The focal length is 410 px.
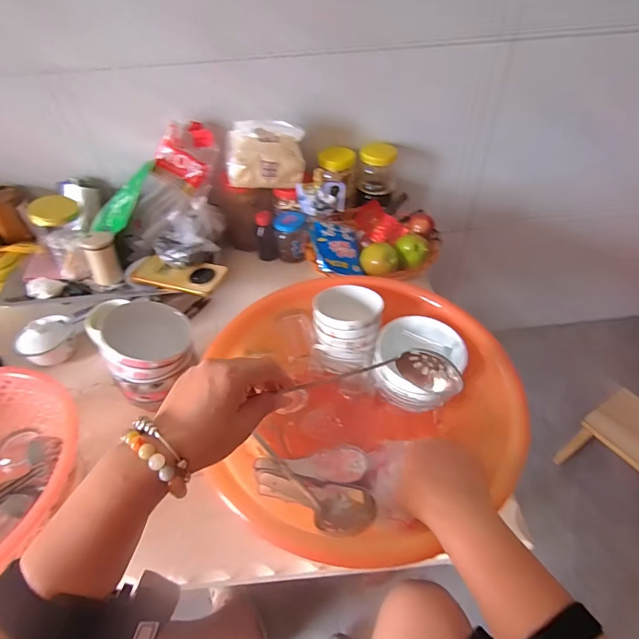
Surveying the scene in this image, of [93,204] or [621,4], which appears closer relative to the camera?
[93,204]

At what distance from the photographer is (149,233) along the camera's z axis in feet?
2.627

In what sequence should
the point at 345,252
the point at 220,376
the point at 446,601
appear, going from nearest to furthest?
the point at 220,376 → the point at 446,601 → the point at 345,252

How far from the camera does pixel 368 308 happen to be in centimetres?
57.3

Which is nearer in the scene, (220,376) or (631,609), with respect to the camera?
(220,376)

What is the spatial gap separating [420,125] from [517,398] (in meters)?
0.638

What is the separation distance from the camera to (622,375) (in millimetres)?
1227

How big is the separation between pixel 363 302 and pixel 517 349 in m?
1.055

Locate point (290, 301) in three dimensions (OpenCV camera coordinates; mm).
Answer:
(-42, -26, 595)

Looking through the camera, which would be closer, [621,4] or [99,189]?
[99,189]

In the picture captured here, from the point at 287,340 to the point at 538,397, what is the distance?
3.212 feet

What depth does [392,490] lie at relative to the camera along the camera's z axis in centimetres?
44.9

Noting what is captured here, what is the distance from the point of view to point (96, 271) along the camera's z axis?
0.748 m

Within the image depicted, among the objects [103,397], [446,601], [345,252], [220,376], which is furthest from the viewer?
[345,252]

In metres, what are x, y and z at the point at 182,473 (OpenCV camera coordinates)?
(-0.095, 0.107, 0.285)

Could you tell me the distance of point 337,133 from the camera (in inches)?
33.72

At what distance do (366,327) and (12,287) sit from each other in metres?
0.651

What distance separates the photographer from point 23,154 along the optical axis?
0.814 meters

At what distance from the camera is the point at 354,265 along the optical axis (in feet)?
2.533

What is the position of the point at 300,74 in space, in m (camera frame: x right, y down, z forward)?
(-0.037, -0.465, 0.783)

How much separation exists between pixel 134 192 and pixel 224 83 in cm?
26.6

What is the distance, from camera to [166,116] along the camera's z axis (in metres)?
0.799

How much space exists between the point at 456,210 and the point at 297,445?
30.29 inches
